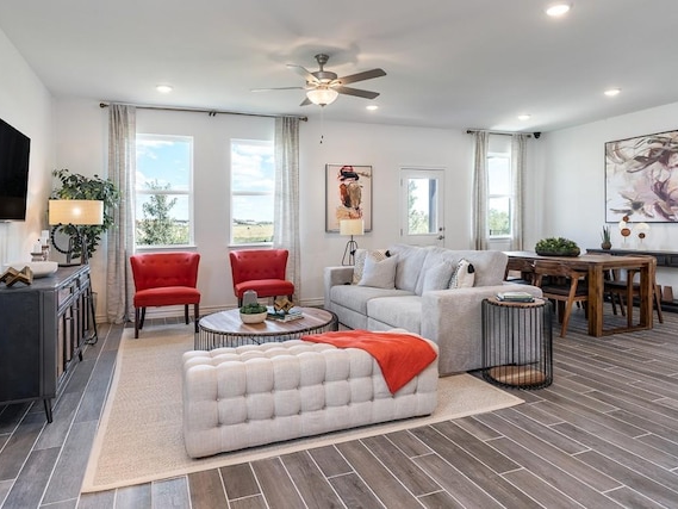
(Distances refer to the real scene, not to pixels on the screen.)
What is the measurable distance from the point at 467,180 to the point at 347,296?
3.93 m

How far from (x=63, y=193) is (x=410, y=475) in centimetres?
495

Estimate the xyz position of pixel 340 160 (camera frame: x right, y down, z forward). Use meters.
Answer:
(0.02, -1.45, 7.15)

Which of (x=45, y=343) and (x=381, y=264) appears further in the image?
(x=381, y=264)

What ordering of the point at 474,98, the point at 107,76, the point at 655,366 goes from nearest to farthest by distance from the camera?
the point at 655,366 < the point at 107,76 < the point at 474,98

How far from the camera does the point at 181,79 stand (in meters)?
5.05

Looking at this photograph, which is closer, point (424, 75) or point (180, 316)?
point (424, 75)

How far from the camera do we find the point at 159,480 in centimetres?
220

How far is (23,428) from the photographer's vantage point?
2.81m

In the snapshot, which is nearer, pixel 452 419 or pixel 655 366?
pixel 452 419

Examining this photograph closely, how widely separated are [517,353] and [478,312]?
0.50 meters

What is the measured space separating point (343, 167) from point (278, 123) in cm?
119

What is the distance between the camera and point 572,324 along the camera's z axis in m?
5.45

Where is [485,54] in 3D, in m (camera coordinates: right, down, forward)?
(1.39, -1.89, 4.37)

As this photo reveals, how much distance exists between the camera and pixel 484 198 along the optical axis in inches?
313

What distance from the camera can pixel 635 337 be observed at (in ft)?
15.8

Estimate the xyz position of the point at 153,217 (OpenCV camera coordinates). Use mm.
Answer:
(-2499, -497, 6293)

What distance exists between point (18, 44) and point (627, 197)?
767cm

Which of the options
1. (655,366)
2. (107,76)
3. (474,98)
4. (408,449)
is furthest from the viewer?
(474,98)

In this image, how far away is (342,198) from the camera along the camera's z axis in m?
7.16

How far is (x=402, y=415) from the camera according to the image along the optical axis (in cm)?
279

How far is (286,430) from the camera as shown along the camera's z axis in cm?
252

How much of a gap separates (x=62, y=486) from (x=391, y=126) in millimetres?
6507
